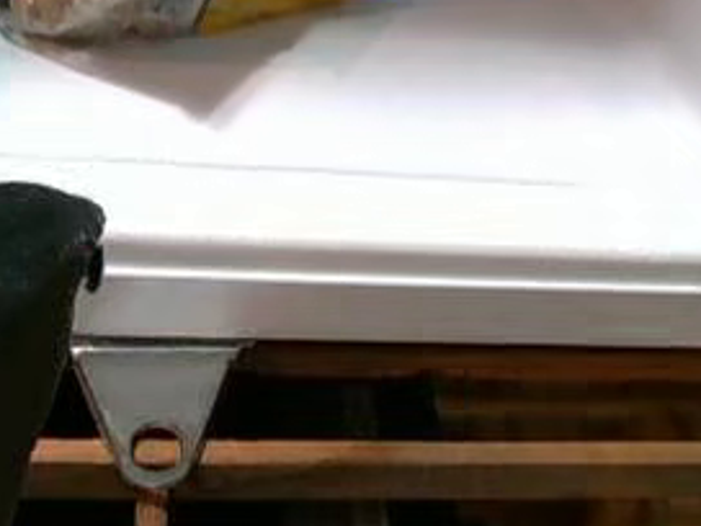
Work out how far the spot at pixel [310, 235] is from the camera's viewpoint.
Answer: 10.4 inches
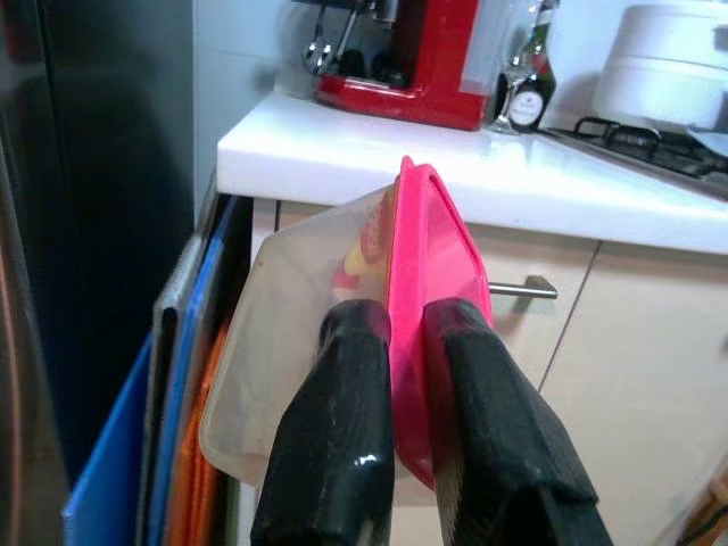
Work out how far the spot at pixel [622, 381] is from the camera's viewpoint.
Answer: 19.3 inches
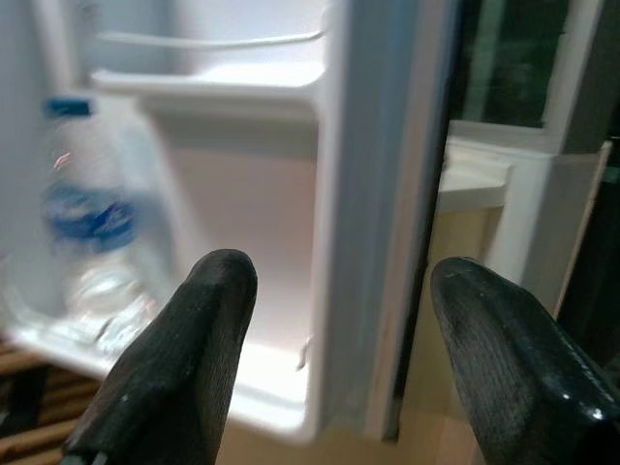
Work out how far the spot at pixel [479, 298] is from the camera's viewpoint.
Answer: 3.1 inches
